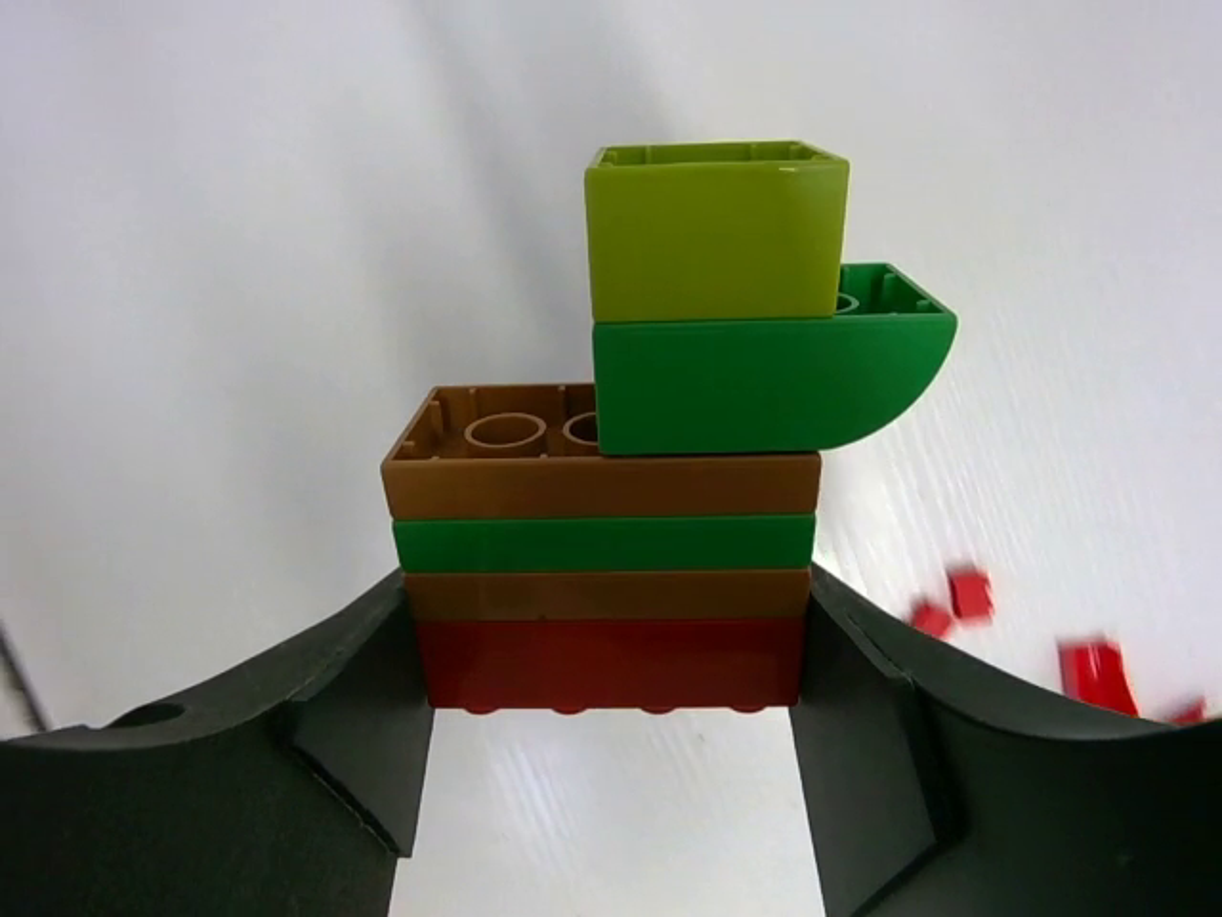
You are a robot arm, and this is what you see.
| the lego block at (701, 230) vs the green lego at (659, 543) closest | lego block |
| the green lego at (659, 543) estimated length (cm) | 6.2 |
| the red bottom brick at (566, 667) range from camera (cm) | 12.3 |
